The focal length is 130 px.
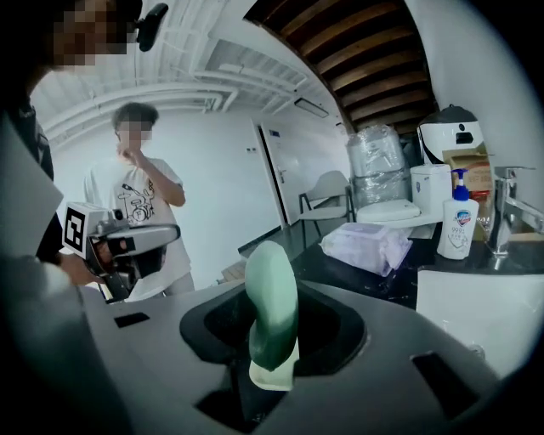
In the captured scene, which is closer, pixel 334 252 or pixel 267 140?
pixel 334 252

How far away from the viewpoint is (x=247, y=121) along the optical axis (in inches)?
75.60

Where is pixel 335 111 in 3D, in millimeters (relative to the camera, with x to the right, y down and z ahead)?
(1843, -3065, 2909)

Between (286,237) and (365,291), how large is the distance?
1806 millimetres

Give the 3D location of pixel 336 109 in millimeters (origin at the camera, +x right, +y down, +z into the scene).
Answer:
(1799, -3024, 2765)

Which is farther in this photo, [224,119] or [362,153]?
[224,119]

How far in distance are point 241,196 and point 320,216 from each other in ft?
4.11

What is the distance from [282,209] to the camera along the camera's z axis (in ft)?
7.75

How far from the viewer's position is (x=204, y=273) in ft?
5.06

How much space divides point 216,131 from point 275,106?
4.474 ft

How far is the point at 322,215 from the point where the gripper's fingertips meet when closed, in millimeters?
1041

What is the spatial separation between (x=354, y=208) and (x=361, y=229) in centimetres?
99.9

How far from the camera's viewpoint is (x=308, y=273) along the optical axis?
26.5 centimetres

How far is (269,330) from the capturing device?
68mm

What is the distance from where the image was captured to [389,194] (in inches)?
35.10

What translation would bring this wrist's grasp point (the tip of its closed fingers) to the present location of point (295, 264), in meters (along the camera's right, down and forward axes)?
(0.067, 0.070, 0.209)

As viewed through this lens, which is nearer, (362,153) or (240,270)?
(362,153)

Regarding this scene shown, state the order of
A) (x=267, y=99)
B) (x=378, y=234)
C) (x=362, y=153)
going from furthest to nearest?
(x=267, y=99), (x=362, y=153), (x=378, y=234)

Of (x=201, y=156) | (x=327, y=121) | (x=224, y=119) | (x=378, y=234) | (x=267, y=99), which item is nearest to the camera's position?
(x=378, y=234)

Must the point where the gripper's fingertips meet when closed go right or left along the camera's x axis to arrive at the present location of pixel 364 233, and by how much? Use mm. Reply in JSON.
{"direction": "right", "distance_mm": 184}

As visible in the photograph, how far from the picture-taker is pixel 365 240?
205 millimetres

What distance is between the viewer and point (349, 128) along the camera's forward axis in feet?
5.21

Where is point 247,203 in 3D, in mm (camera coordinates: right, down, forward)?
(-374, -203, 1951)

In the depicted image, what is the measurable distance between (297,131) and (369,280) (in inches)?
125.72

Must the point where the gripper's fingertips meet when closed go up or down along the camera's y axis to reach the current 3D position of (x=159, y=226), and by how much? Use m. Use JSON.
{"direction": "up", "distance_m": 0.039}

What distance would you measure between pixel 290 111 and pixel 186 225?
10.412 ft

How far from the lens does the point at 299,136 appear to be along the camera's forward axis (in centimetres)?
263.7
